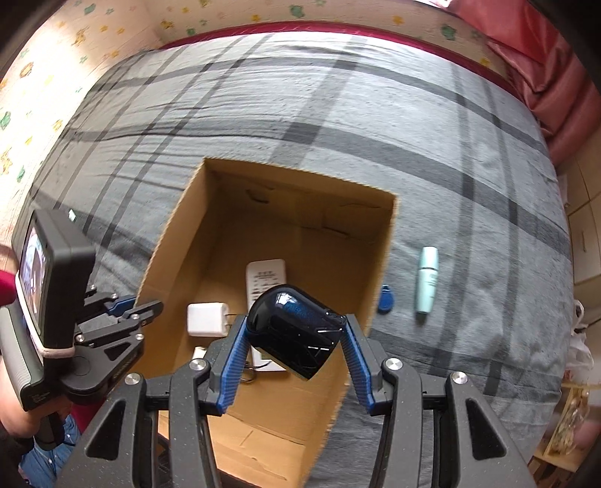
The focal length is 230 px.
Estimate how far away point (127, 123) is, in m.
0.474
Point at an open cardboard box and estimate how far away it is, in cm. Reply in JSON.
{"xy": [379, 270], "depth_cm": 18.4}
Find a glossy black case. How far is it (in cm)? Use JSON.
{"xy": [297, 330], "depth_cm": 9.4}
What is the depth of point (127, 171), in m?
0.401
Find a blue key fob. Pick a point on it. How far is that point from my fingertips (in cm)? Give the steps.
Where the fingertips would meet: pixel (298, 324), depth ≈ 12.9 cm
Blue key fob: pixel (387, 298), depth ≈ 27.0 cm
Forward = object depth - fingertip depth = 27.0 - 12.9 = 14.1 cm
Right of the fingertips ≈ 11.2 cm
Down from the fingertips ≈ 1.2 cm
Distance = sqrt(forward^2 + right^2 + down^2) = sqrt(14.1^2 + 11.2^2 + 1.2^2) = 18.0 cm
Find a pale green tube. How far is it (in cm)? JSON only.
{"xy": [427, 280], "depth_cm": 25.5}
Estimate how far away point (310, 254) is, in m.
0.297
